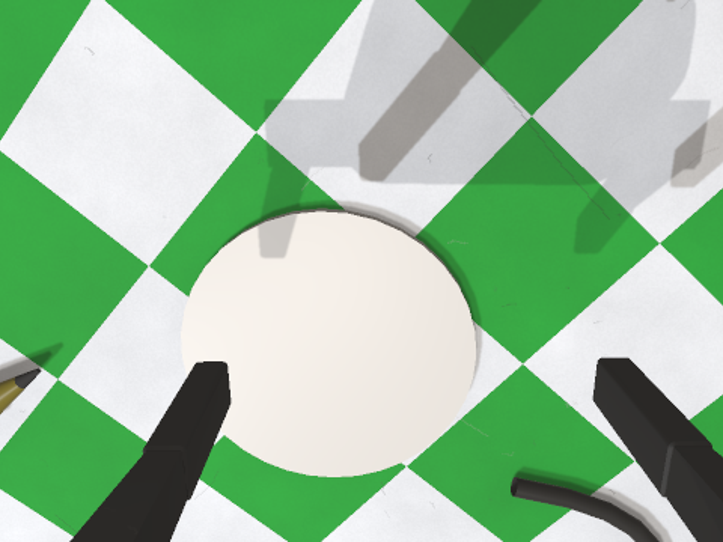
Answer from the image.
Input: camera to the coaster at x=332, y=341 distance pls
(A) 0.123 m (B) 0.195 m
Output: (B) 0.195 m
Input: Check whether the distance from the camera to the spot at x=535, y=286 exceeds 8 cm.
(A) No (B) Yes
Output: (B) Yes
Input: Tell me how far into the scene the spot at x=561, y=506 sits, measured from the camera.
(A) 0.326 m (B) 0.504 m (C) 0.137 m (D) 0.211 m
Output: (D) 0.211 m
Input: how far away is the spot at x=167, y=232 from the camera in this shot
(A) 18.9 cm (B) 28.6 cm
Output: (A) 18.9 cm
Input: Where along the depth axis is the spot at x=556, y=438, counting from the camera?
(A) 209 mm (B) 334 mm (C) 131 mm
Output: (A) 209 mm
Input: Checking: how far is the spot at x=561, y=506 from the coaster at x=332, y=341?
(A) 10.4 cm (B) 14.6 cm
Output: (A) 10.4 cm
